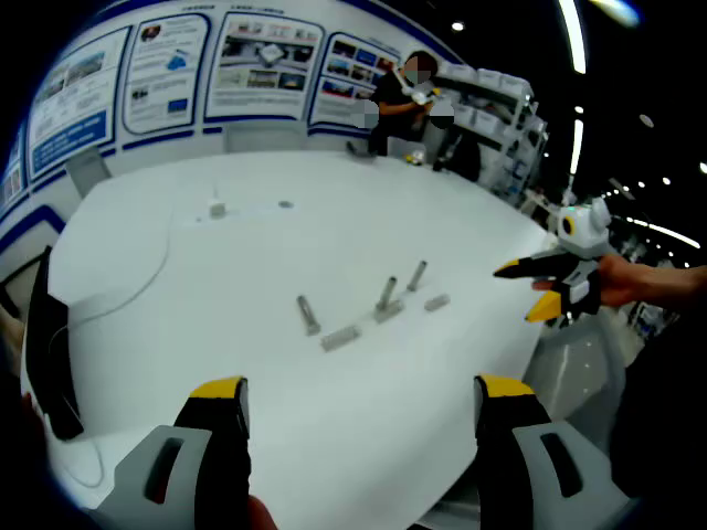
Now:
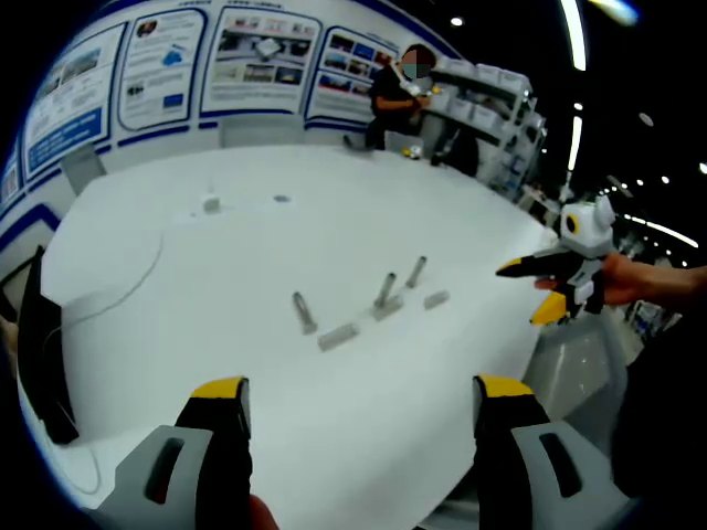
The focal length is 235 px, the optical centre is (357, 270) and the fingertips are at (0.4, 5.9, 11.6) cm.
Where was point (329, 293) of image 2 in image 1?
[332, 296]
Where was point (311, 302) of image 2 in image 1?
[314, 304]
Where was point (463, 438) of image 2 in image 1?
[464, 438]
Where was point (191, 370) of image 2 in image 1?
[194, 369]
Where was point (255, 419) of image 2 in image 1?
[254, 419]
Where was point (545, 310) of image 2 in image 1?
[540, 309]
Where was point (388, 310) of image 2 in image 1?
[389, 313]
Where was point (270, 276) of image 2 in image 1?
[274, 279]
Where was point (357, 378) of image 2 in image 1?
[358, 378]
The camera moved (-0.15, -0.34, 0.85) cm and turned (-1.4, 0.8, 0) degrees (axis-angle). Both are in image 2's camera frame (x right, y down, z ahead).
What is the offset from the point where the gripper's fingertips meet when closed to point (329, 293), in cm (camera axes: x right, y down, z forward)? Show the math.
In image 1: (332, 296)
Lens distortion: small
Without the rotation = (332, 296) rotated by (1.4, -0.8, 0) degrees = (329, 290)
Parallax in y = 290 - 293 = -3 px, too small to triangulate
Depth by eye ≈ 33.0 cm
Right of the camera = (x - centre x) · depth / focal length = (329 - 357) · 33.0 / 235 = -3.9 cm
Down from the camera = (y - centre y) · depth / focal length = (293 - 270) · 33.0 / 235 = 3.2 cm
From the fingertips = (right, down, depth) - fingertips = (-3.9, 3.2, 33.0) - (0.4, 5.9, 11.6) = (-4.3, -2.7, 21.4) cm
Would closing now pinch that exact spot? no
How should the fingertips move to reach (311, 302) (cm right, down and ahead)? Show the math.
In image 1: (314, 304)
Lens distortion: small
Without the rotation = (314, 304) rotated by (1.4, -0.8, 0) degrees = (311, 298)
Parallax in y = 298 - 302 = -4 px, too small to triangulate
Depth by eye ≈ 30.8 cm
Right of the camera ≈ -6.2 cm
Down from the camera ≈ 4.3 cm
From the fingertips = (right, down, depth) - fingertips = (-6.2, 4.3, 30.8) - (0.4, 5.9, 11.6) = (-6.6, -1.6, 19.2) cm
Would closing now pinch that exact spot? no
